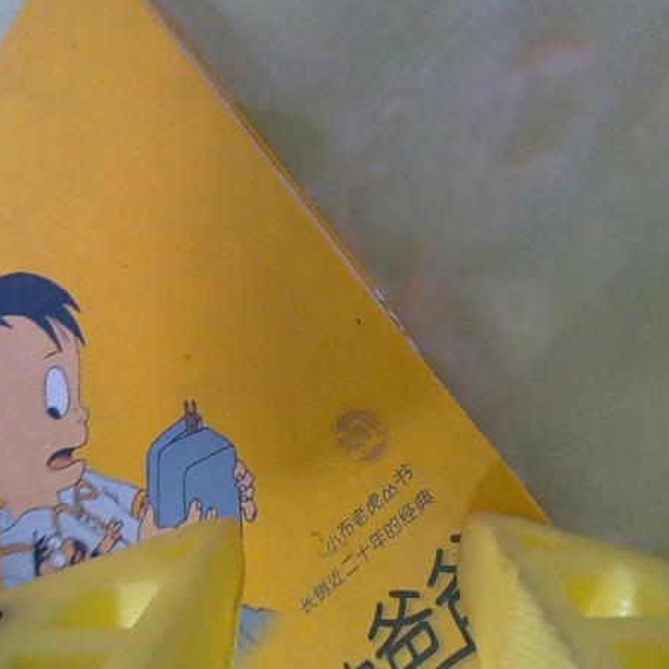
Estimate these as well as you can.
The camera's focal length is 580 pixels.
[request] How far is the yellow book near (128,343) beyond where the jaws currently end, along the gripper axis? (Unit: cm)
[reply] 3.2
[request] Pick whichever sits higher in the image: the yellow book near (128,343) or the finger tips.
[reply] the yellow book near (128,343)
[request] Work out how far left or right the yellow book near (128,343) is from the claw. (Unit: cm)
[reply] left by 4.5
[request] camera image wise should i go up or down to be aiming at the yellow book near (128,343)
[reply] up
